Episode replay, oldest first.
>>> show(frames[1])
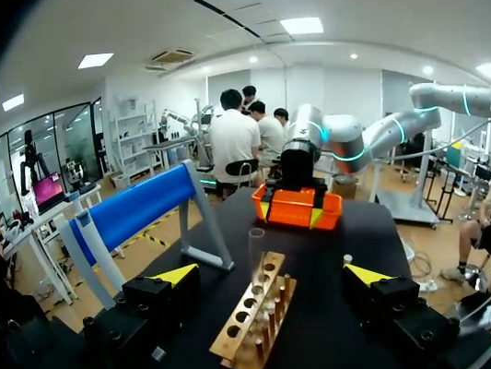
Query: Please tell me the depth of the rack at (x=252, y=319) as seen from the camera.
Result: 0.24 m.
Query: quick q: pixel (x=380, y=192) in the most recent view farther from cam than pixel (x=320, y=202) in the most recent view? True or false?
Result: True.
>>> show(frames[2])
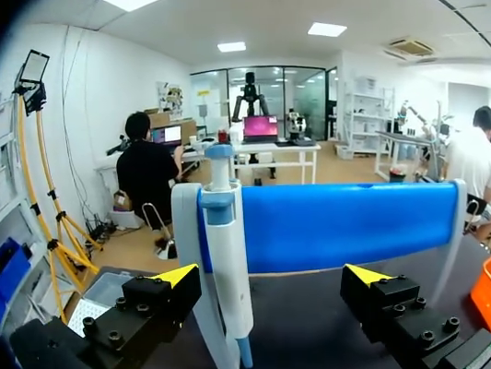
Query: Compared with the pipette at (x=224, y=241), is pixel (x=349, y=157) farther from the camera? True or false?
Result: True.
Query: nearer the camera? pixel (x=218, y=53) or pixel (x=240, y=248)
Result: Pixel (x=240, y=248).
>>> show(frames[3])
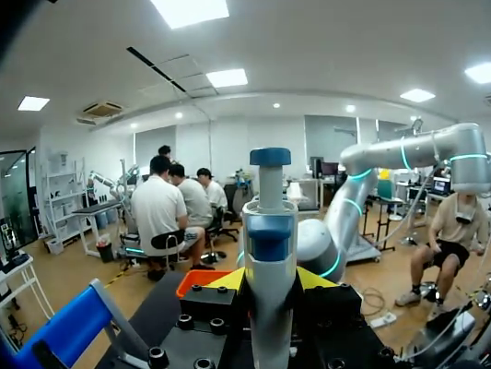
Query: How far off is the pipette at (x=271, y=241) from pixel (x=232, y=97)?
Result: 3.95 m.
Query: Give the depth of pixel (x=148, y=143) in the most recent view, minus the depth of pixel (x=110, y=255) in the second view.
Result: 4.00 m.
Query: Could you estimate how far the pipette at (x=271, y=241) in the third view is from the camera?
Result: 0.08 m.
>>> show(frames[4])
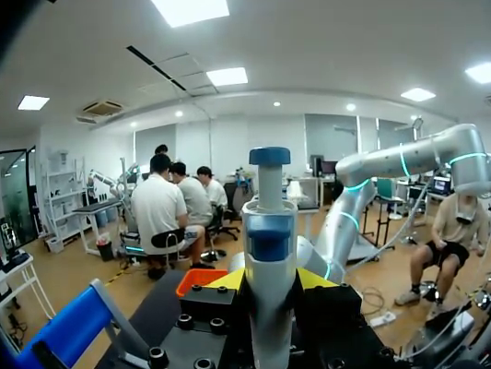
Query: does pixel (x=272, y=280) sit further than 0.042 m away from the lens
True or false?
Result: True.
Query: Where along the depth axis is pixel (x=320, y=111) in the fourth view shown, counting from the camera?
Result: 4.77 m.
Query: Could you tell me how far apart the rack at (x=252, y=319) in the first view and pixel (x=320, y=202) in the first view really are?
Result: 0.25 m.
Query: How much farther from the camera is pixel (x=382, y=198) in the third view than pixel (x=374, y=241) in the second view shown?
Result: 1.94 m.
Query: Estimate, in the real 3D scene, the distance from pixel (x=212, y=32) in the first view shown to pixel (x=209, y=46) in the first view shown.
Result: 0.65 m.
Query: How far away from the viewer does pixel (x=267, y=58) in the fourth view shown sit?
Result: 2.29 m.
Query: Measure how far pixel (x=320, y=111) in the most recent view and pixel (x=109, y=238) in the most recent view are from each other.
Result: 5.46 m.
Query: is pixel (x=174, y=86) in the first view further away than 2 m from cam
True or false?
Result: True.
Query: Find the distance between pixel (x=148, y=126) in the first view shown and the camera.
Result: 4.36 m.
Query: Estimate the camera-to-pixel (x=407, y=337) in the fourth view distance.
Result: 0.68 m.
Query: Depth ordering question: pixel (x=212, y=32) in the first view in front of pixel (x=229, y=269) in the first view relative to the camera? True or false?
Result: False.
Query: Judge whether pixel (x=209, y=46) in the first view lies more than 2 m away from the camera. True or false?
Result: True.
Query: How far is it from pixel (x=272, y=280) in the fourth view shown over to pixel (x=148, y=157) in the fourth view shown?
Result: 6.35 m.
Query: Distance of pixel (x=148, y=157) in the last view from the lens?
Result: 5.55 m.
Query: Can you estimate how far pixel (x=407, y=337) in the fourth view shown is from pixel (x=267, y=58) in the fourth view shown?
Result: 3.35 m.
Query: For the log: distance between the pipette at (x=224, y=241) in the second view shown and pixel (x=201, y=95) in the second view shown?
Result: 5.86 m.
